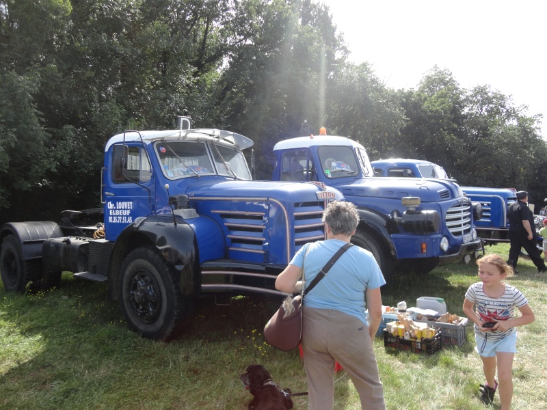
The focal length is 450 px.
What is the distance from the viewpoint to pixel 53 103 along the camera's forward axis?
11594mm

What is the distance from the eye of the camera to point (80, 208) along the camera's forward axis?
13758mm

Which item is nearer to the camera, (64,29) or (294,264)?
(294,264)

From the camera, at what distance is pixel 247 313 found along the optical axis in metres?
5.69

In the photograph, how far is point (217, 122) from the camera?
15.9 meters

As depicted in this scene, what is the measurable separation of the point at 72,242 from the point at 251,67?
1258 centimetres

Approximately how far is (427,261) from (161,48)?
1091 cm

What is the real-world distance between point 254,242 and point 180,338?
137 cm

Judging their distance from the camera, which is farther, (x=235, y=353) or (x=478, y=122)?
(x=478, y=122)

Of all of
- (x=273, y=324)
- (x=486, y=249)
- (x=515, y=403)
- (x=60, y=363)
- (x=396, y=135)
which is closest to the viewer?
(x=273, y=324)

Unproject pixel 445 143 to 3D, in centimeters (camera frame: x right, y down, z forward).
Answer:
(1076, -383, 2789)

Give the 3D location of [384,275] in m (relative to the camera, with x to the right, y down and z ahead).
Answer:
(1.58, 1.00, 6.34)

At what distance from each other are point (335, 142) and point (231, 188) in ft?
9.75

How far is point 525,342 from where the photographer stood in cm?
489

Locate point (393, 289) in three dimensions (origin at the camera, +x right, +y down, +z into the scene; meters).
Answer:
(1.90, 1.34, 7.06)

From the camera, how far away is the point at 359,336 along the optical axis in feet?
8.24

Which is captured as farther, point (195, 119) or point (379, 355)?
point (195, 119)

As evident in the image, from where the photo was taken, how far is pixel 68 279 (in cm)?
806

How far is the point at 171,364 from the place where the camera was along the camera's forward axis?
4.17m

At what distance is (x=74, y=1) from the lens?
12359 millimetres

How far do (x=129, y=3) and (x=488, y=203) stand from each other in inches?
449

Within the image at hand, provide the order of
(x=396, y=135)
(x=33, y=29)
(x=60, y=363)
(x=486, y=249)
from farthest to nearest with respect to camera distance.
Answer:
(x=396, y=135), (x=486, y=249), (x=33, y=29), (x=60, y=363)

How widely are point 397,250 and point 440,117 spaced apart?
23.8 meters
